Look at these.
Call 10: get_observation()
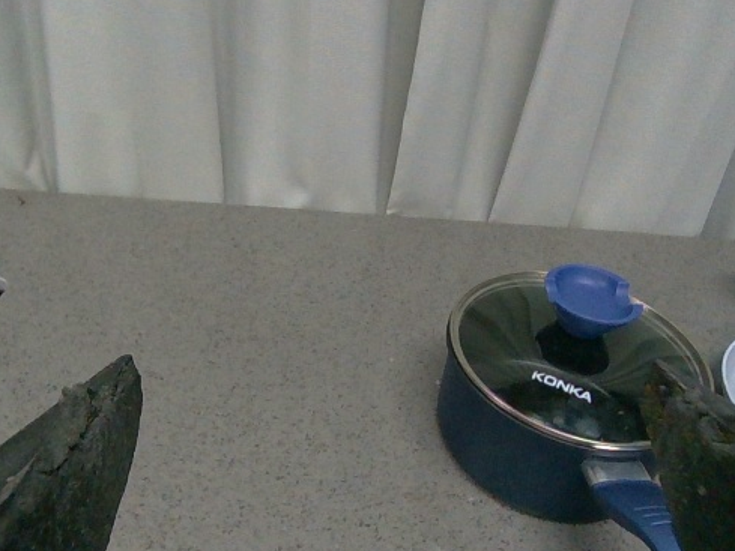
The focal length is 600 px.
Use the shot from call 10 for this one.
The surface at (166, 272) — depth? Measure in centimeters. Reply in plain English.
The surface at (166, 272) has a depth from the camera of 59.3 cm.
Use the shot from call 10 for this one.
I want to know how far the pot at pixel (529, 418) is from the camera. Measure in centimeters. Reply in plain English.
As far as I can tell, the pot at pixel (529, 418) is 36.0 cm from the camera.
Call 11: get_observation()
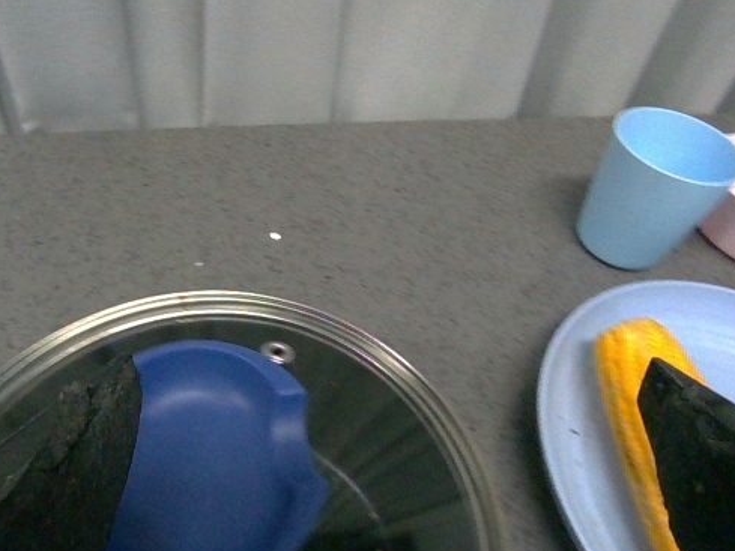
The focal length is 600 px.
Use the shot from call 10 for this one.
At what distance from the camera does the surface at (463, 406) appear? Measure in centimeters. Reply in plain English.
From where the picture was taken, the surface at (463, 406) is about 40.1 cm away.
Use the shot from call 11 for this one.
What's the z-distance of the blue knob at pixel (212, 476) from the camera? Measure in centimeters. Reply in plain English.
Seen from the camera, the blue knob at pixel (212, 476) lies at a depth of 13.2 cm.
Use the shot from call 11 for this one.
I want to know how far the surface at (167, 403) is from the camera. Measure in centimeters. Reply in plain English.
The surface at (167, 403) appears at a camera distance of 13.8 cm.
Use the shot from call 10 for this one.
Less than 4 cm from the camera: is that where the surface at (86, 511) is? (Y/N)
N
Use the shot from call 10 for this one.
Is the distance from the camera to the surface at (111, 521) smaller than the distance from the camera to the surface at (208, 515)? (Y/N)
Y
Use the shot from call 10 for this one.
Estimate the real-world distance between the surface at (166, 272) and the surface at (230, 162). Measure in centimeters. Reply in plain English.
The direct distance between the surface at (166, 272) and the surface at (230, 162) works out to 17.6 cm.
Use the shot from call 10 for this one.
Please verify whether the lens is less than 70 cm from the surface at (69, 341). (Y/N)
Y
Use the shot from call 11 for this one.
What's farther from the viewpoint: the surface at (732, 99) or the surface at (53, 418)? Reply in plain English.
For the surface at (732, 99) versus the surface at (53, 418), the deeper object is the surface at (732, 99).
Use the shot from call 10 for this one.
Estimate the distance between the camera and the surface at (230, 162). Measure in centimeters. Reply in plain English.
The depth at the surface at (230, 162) is 70.3 cm.
